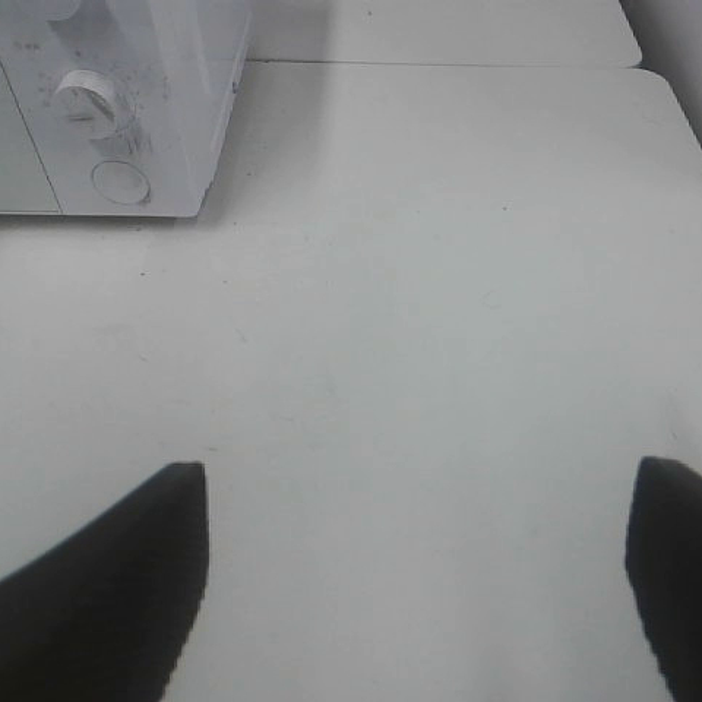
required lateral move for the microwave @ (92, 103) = left
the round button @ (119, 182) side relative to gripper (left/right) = left
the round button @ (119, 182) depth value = 488 millimetres
